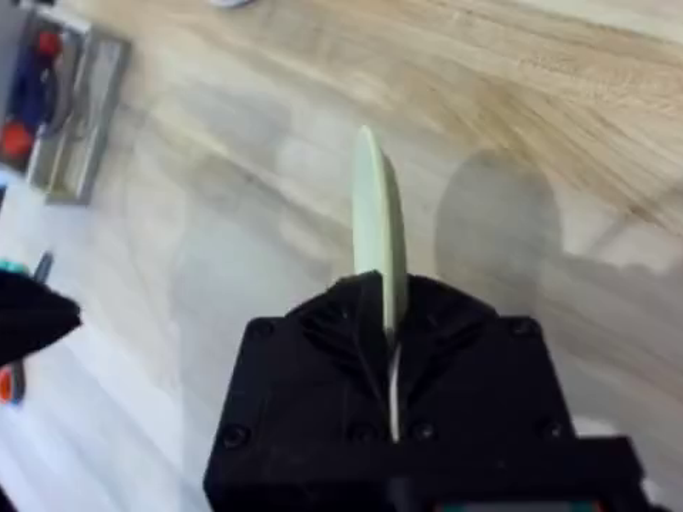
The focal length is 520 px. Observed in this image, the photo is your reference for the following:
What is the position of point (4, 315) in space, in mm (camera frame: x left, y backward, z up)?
(140, -231, -25)

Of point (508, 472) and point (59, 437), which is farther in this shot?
point (59, 437)

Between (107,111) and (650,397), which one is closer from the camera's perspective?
(650,397)

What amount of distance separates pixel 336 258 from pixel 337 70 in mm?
142

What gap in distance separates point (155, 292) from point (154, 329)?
0.116 feet

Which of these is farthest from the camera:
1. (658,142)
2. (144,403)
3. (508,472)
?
(144,403)

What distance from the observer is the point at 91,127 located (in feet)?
1.831

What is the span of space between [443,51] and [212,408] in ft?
1.142

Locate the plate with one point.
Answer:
(373,199)

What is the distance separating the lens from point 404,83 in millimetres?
358

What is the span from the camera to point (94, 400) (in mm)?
570

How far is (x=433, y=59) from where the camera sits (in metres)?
0.345

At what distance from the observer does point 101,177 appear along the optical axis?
1.861 ft

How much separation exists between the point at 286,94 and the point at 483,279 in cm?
21.8

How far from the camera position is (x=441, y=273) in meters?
0.341

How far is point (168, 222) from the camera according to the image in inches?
19.83

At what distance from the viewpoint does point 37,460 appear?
2.084 ft

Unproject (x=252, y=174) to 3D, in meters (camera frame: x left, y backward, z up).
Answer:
(0.073, -0.442, 0.069)
